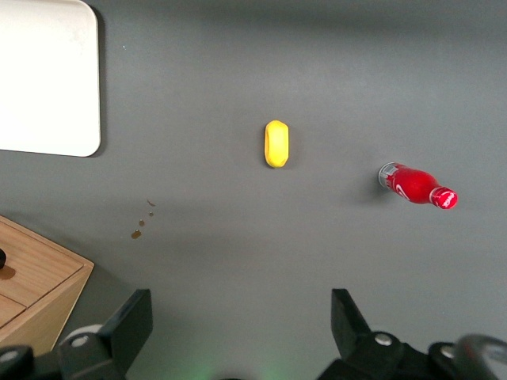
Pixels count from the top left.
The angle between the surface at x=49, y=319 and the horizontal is 85°.
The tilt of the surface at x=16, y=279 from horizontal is 83°.
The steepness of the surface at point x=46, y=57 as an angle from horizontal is 0°.
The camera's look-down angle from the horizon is 78°.
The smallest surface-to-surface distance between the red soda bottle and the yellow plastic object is 18 centimetres.
